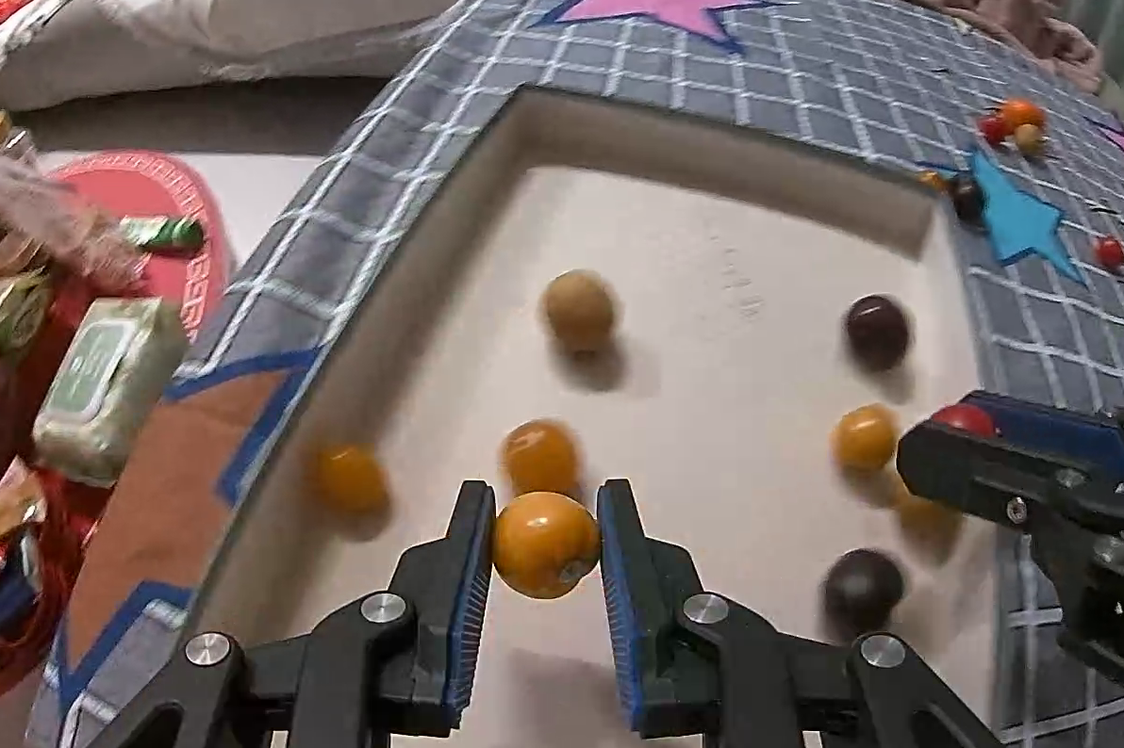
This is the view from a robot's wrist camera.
<question>From the white tray seen at (736, 246), which vertical direction in the image leads to the small orange fruit seen at (548, 539)? Say up or down.</question>
<answer>down</answer>
<question>Would moving the white tray seen at (736, 246) left or right bring it to the horizontal centre of the image?</question>
<answer>left</answer>
<question>Is the small orange fruit seen at (548, 539) wider than 0.036 m in width?</question>
<answer>no</answer>
<question>Tell me whether the white tray seen at (736, 246) has to head closer to the camera or farther from the camera to reach the small orange fruit seen at (548, 539).</question>
<answer>closer</answer>
<question>Moving the small orange fruit seen at (548, 539) toward the white tray seen at (736, 246): is that a move to the left or to the right in this view?</question>
<answer>right</answer>
